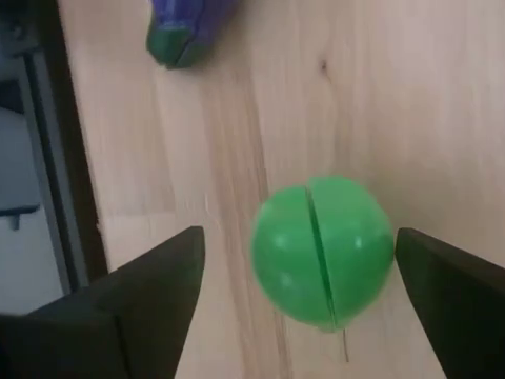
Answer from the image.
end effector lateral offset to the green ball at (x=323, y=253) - 0.2in right
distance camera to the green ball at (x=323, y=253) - 4.2in
